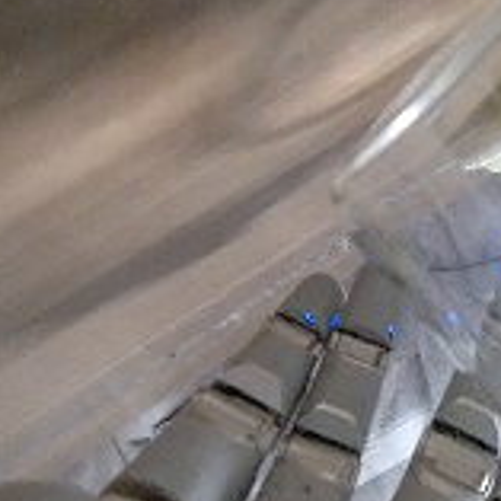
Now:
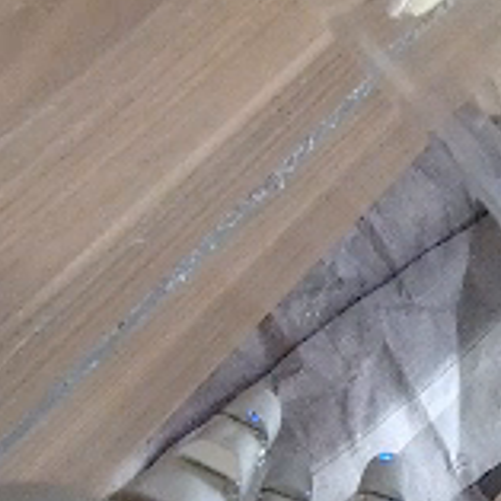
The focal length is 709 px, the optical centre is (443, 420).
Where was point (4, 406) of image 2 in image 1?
[57, 425]
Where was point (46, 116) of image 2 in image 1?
[142, 300]
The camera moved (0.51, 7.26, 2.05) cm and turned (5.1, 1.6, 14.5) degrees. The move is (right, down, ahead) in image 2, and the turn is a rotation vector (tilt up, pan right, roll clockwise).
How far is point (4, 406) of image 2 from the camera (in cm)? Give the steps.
Match in image 1: (57, 425)
Lens distortion: small
Corrected for the turn = (57, 425) rotated by (-5.1, -1.6, -14.5) degrees = (49, 590)
Shift in y = 590 − 406 = 184 px
Pixels from centre = 590 − 420 = 170 px
Depth = (focal length × move down − pixels from centre × move ahead) / shift = (709 × 7.26 − 170 × 2.05) / 184 = (5147.34 − 348.5) / 184 = 4798.84 / 184 = 26.1 cm
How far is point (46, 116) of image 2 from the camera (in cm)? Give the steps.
Match in image 1: (142, 300)
Lens distortion: small, but non-square pixels can throw off triangulation
Depth ≈ 16.2 cm
